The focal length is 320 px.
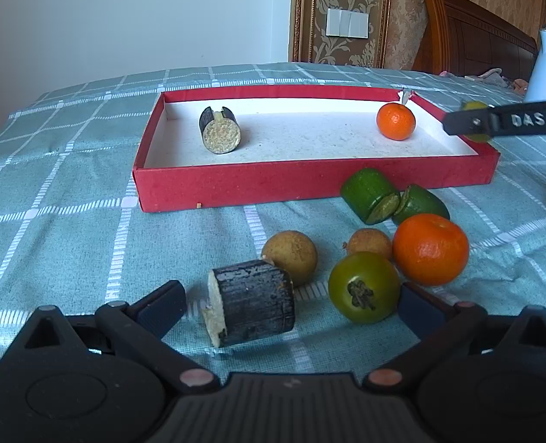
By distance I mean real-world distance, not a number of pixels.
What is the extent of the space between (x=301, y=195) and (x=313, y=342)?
11.4 centimetres

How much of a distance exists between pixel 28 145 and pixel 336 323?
40.3 cm

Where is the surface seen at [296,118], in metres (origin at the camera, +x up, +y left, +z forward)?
(0.117, -0.026, 0.355)

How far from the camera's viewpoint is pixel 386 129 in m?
0.32

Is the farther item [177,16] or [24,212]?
[177,16]

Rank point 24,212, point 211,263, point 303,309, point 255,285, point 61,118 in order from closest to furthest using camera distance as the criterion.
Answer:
point 255,285, point 303,309, point 211,263, point 24,212, point 61,118

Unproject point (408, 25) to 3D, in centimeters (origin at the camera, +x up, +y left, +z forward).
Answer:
(79.8, -54.2, 104.8)

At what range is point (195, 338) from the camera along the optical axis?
0.462ft

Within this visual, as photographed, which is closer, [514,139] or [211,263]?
[211,263]

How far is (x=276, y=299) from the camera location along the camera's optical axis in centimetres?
12.8

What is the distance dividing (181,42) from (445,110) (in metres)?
0.69

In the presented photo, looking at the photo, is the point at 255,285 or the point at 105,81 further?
the point at 105,81

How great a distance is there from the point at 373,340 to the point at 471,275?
8.6 cm

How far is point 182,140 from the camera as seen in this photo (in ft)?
0.99

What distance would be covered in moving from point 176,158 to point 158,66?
65.2 cm

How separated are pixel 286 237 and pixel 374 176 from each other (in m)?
0.08

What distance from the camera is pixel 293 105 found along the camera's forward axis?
370 millimetres

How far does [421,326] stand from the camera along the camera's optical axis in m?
0.11

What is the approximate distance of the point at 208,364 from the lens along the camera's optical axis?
0.427 ft

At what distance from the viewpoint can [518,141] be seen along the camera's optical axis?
38.8 centimetres

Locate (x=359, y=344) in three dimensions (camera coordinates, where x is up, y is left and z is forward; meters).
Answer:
(-0.058, -0.039, 0.138)

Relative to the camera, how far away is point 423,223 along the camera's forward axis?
16.2 centimetres

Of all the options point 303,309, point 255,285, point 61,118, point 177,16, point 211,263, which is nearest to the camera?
point 255,285
